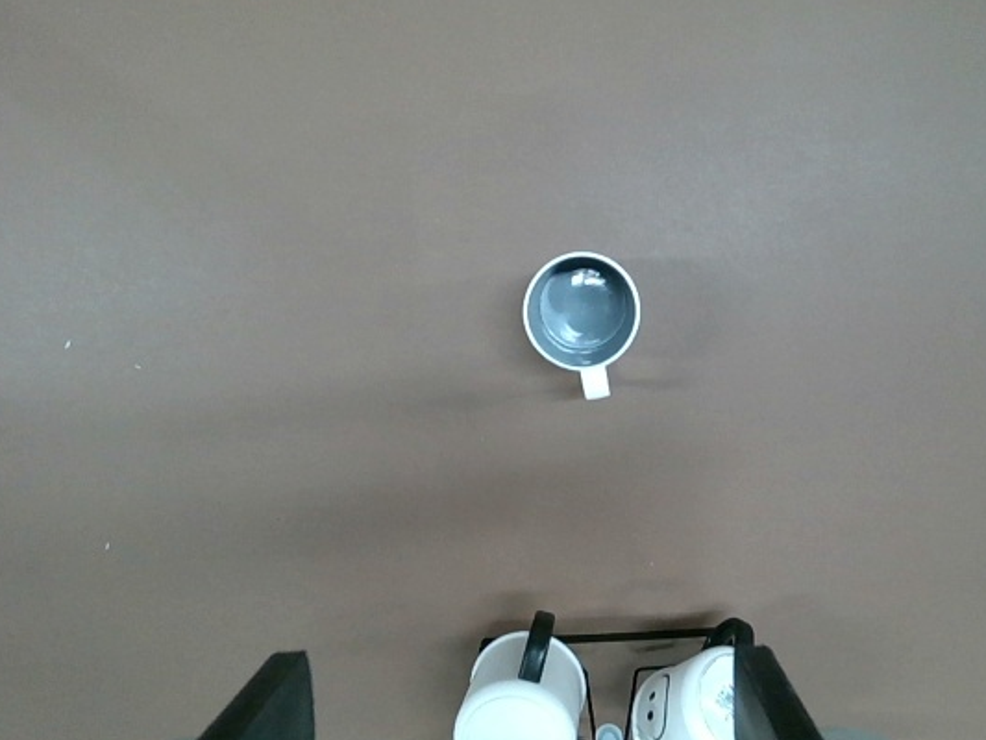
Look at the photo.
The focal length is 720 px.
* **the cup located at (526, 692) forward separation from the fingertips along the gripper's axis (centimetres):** 32.0
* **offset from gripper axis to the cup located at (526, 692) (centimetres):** left 1.8, down 18.4
